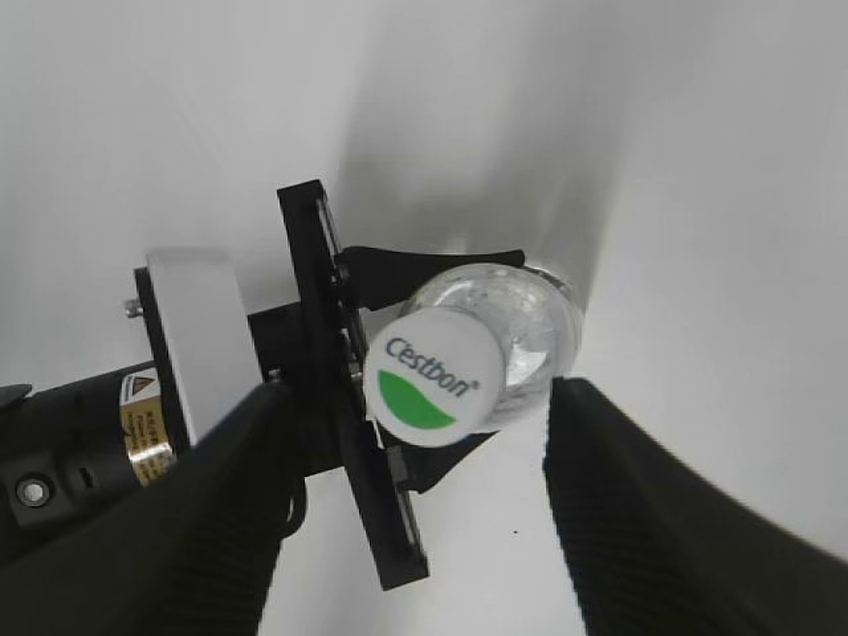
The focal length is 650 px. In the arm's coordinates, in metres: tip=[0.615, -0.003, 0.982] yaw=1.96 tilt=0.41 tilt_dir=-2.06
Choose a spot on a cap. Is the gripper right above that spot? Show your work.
Cap: at (433, 372)
Spot straight below the gripper: (456, 385)
Offset right in the picture: about -0.006 m
Offset up in the picture: about 0.002 m
Picture right, in the arm's axes = (cos(yaw), sin(yaw)) = (cos(1.96), sin(1.96)) = (-0.379, 0.925)
Picture up, in the arm's axes = (-sin(yaw), cos(yaw)) = (-0.925, -0.379)
Move = offset right * picture right + offset up * picture up = -0.006 * (-0.379, 0.925) + 0.002 * (-0.925, -0.379) = (0.000, -0.006) m
Target = tip + move = (0.615, -0.003) + (0.000, -0.006) = (0.615, -0.009) m
Distance to move = sqrt(0.000^2 + (-0.006)^2) = 0.006 m
Lined up (within 0.02 m)? 0.006 < 0.02, so yes
